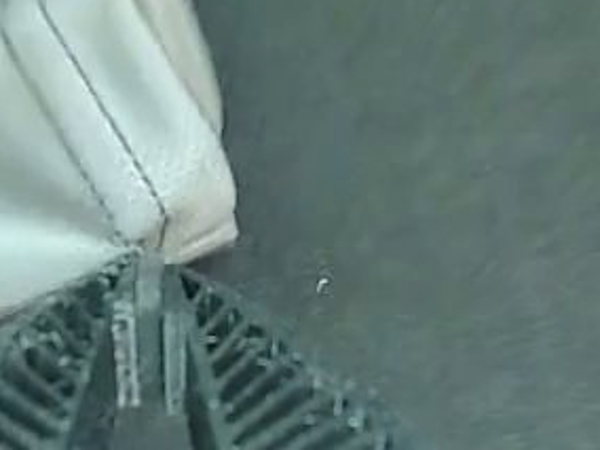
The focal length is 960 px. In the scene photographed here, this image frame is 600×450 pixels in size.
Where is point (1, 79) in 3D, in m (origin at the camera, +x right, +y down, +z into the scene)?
(-0.044, -0.022, 0.138)

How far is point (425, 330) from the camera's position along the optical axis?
194 mm

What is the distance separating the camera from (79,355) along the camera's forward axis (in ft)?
0.34

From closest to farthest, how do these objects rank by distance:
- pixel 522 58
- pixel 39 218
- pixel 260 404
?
pixel 260 404, pixel 39 218, pixel 522 58

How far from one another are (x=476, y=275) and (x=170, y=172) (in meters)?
0.07

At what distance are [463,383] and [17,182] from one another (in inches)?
3.99

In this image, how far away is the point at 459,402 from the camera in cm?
20.0

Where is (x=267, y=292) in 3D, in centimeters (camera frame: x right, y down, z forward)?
(-0.6, 1.3, 18.7)

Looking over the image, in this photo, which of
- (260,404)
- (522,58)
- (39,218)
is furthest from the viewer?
(522,58)

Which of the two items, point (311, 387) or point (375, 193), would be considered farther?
point (375, 193)

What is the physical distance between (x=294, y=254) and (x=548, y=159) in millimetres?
51

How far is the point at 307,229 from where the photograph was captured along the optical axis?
185 mm

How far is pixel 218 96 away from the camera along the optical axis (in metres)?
0.17

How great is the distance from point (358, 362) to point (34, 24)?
0.10 metres

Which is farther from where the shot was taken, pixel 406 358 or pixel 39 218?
pixel 406 358

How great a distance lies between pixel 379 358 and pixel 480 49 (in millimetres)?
63

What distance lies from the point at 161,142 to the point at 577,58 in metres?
0.08

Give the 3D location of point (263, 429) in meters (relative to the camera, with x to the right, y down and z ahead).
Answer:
(-0.004, 0.020, 0.098)

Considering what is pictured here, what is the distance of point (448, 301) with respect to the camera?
0.634 ft

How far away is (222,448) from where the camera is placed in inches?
3.79

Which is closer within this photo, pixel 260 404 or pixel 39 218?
pixel 260 404

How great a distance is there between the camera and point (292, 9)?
0.563 ft

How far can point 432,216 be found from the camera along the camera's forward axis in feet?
0.62
